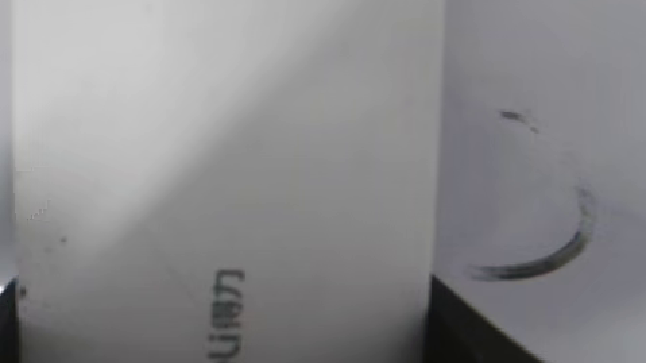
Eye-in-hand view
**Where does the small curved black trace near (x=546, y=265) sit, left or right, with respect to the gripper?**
right

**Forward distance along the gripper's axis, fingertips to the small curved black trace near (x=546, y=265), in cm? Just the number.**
2.1

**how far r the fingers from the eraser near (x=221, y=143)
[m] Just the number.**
0.039

